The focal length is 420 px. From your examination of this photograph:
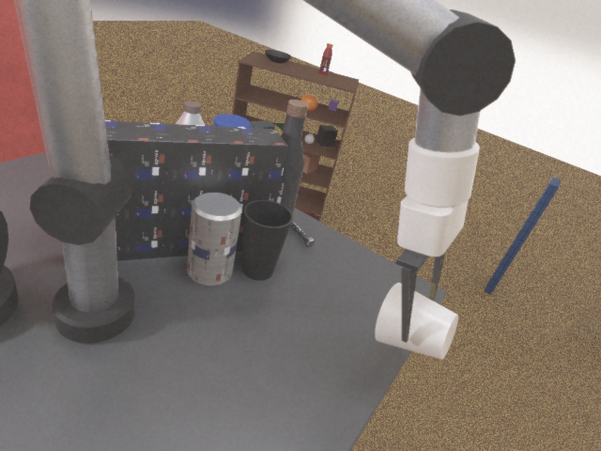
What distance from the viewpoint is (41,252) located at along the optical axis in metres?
0.587

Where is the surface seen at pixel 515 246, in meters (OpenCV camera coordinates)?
(1.023, 0.101, 1.992)

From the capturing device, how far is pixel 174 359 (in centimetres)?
49.1

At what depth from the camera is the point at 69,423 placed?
1.343 ft

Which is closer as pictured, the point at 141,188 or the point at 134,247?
the point at 141,188

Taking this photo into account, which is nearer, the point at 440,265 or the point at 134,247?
the point at 440,265

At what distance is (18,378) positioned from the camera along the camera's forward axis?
0.435 metres

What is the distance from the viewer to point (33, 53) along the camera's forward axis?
1.060 ft

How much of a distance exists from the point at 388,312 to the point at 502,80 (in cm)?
27.2

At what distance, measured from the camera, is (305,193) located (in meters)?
2.282

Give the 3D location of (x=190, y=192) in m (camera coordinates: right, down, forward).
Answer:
(-0.153, -0.046, 0.580)

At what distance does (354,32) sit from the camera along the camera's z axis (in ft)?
1.067

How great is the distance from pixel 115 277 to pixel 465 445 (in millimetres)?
1398

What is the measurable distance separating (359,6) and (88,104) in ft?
0.774

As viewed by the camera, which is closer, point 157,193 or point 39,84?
point 39,84

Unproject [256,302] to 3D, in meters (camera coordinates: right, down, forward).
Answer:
(-0.062, 0.109, 0.595)

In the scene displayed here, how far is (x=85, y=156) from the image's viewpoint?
0.375 m

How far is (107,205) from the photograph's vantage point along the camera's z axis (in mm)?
400

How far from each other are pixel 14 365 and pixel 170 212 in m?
0.251

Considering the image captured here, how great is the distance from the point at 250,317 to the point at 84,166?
0.290 metres

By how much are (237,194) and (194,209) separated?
0.085 metres

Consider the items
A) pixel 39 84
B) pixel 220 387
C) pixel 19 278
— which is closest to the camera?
pixel 39 84

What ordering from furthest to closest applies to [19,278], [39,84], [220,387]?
[19,278]
[220,387]
[39,84]
